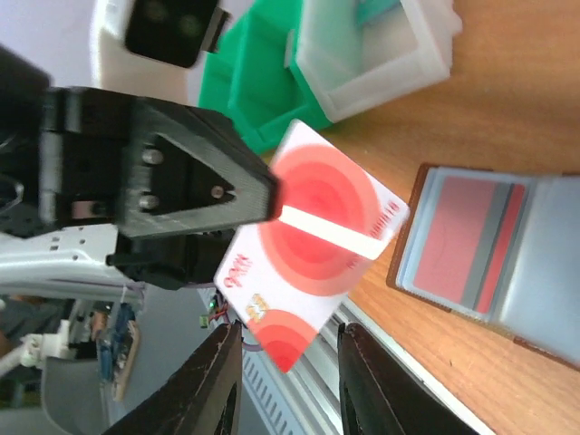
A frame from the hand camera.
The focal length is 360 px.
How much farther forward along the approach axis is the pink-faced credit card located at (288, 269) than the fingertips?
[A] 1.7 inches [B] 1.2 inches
A
